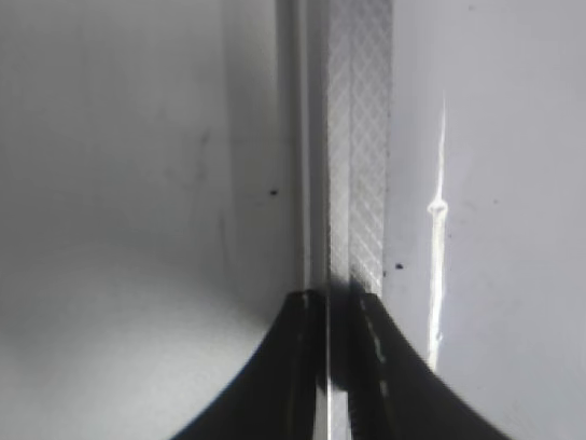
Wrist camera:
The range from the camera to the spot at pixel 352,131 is 4.2 inches.
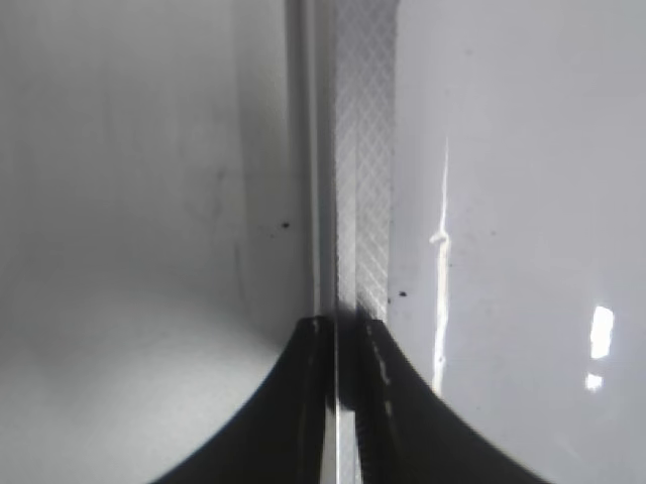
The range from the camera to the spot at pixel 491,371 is 5.6 inches.
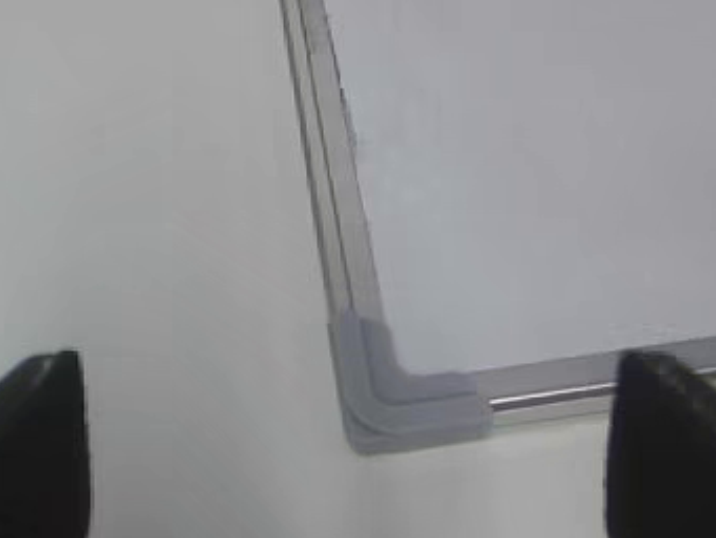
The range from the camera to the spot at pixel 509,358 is 14.2 inches.
